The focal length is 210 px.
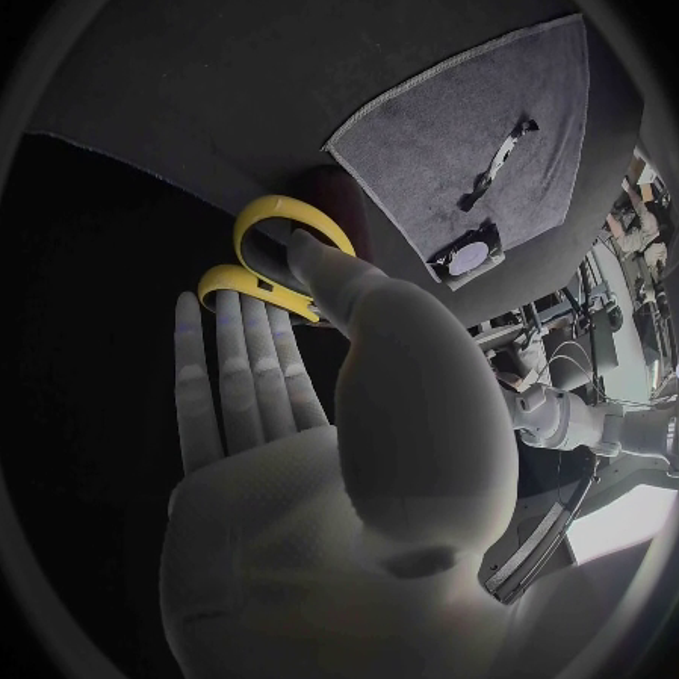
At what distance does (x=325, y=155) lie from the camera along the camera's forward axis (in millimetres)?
162

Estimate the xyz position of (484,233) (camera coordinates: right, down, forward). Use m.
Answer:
(0.231, -0.133, 0.258)

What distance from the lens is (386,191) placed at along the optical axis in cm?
20.4

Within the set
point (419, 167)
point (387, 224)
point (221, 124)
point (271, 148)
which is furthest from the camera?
point (387, 224)

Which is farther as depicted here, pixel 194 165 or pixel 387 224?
pixel 387 224

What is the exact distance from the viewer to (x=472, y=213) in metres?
0.233

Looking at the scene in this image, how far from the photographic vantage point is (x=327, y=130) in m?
0.143

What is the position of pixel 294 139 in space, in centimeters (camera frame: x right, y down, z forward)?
(-4.0, -14.3, 14.5)

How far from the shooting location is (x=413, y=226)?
0.255 metres

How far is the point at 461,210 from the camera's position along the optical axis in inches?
8.98

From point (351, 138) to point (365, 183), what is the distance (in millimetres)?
47

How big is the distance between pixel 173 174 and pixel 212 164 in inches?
1.75

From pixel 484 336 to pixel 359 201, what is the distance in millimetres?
1536

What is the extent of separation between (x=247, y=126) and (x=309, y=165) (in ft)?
0.219

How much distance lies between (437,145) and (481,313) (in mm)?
577

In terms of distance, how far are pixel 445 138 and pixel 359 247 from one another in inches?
5.28

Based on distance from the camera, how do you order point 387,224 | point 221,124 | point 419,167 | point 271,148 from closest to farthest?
point 221,124
point 271,148
point 419,167
point 387,224

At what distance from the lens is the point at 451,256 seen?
307 millimetres

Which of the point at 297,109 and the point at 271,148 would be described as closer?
the point at 297,109

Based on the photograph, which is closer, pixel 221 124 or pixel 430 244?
pixel 221 124

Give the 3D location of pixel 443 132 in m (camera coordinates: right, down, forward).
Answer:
(0.101, -0.159, 0.141)

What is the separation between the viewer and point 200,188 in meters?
0.158

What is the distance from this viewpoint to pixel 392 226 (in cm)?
25.5
